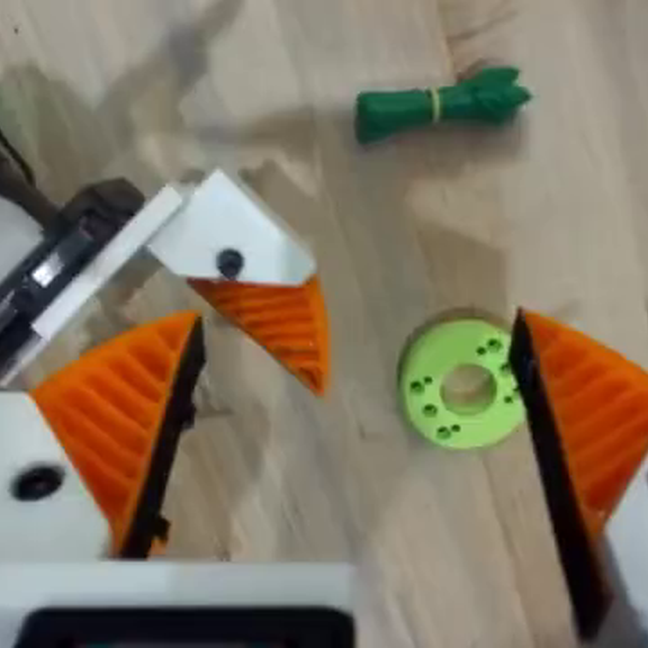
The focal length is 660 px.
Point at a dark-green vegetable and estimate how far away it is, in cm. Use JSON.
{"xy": [443, 105], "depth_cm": 41.2}
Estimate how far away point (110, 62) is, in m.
0.41
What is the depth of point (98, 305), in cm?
44.6
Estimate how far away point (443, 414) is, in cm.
45.6
